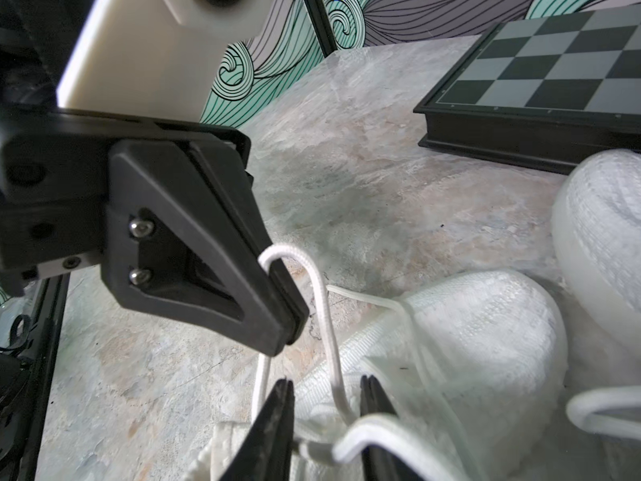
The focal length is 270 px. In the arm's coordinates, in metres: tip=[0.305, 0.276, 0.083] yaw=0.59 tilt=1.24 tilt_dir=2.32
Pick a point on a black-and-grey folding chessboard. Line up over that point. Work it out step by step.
Black-and-grey folding chessboard: at (564, 87)
Going straight down, the gripper lands at: (384, 434)
Gap right in the picture ≈ 0.172 m
Gap up in the picture ≈ 0.185 m
Picture right, in the arm's axes = (cos(yaw), sin(yaw)) = (cos(0.59), sin(0.59)) = (0.831, 0.556)
Picture up, in the arm's axes = (-sin(yaw), cos(yaw)) = (-0.556, 0.831)
Move = gap right × picture right + gap up × picture up = 0.172 × (0.831, 0.556) + 0.185 × (-0.556, 0.831) = (0.040, 0.249) m
Target = tip + move = (0.305, 0.276) + (0.040, 0.249) = (0.345, 0.525) m
Length of the move = √(0.040² + 0.249²) = 0.252 m
Lined up before moving (within 0.02 m)? 0.252 ≥ 0.02, so no
